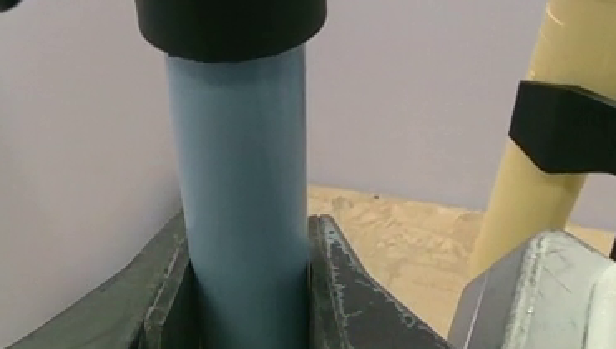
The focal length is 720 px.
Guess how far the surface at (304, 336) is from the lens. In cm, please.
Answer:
11.6 centimetres
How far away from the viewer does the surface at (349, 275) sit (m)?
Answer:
0.107 metres
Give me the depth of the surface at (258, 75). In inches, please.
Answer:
3.5 inches
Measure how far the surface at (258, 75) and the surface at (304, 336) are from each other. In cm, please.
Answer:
4.7 centimetres
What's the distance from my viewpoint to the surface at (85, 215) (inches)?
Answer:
23.9 inches
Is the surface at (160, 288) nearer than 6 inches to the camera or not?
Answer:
Yes
